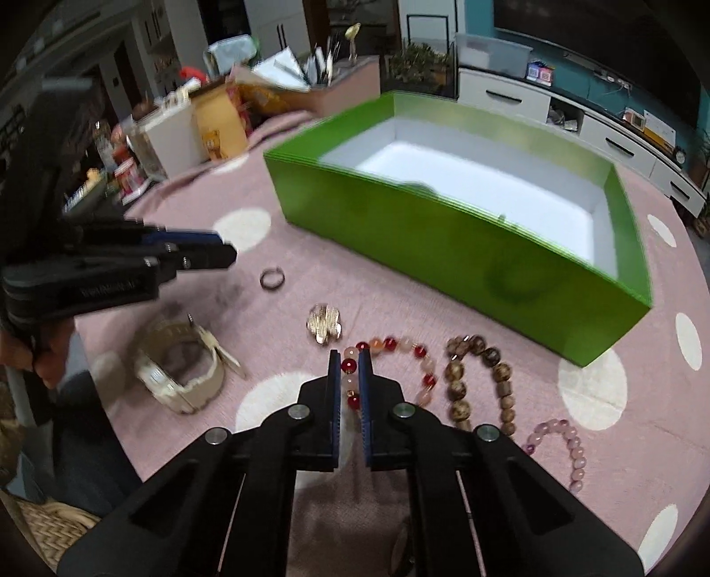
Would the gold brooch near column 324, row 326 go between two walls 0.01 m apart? no
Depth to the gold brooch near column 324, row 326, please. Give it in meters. approx. 0.162 m
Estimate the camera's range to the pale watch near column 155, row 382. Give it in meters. approx. 0.121 m
